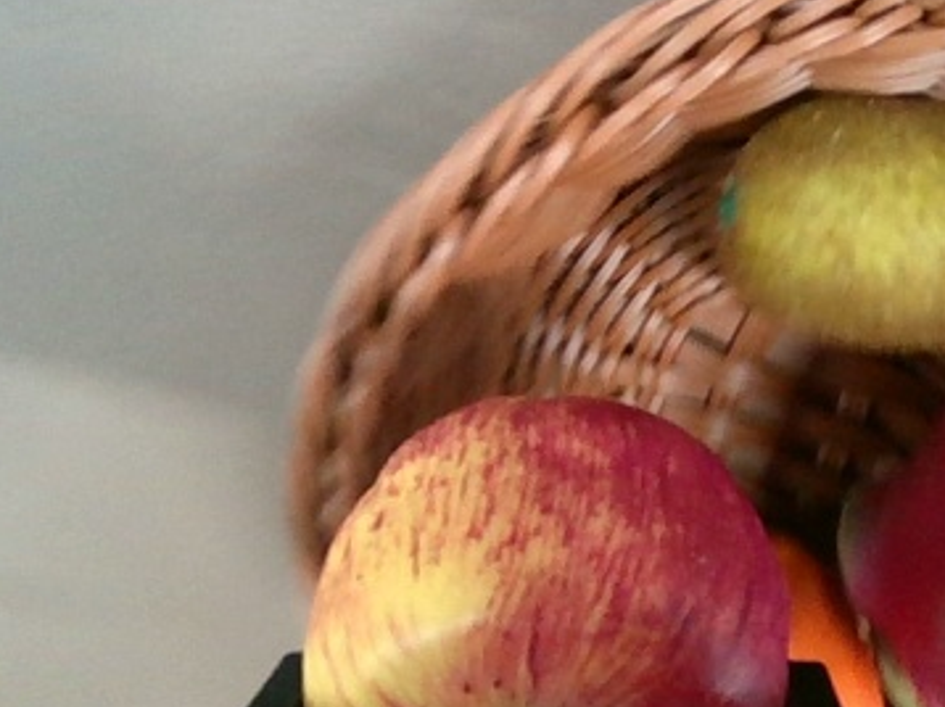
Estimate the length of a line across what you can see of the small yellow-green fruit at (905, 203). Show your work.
Actual size: about 4.6 cm
Edges: (897, 353), (912, 98)
Size in pixels = sqrt((912 - 897)^2 + (353 - 98)^2) = 255 px
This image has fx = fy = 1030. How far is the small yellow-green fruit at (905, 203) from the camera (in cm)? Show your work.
Distance from the camera = focal length * actual size / size in pixels = 1030 * 4.6 / 255 = 18.6 cm
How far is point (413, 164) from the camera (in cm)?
23.7
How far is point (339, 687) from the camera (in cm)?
12.7
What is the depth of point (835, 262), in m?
0.176
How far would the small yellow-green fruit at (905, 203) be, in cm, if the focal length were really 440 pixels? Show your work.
Distance from the camera = focal length * actual size / size in pixels = 440 * 4.6 / 255 = 7.9 cm
